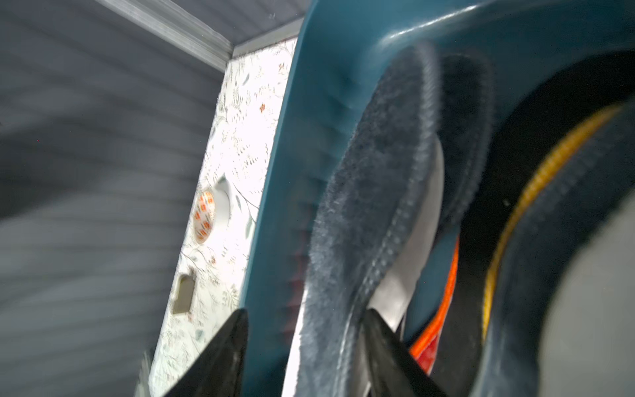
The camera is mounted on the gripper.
closer to viewer the point at (141, 198) vs the point at (423, 36): point at (423, 36)
closer to camera (the point at (251, 188) vs the point at (359, 57)): point at (359, 57)
nearer the camera, the point at (56, 363) or the point at (375, 346): point at (375, 346)
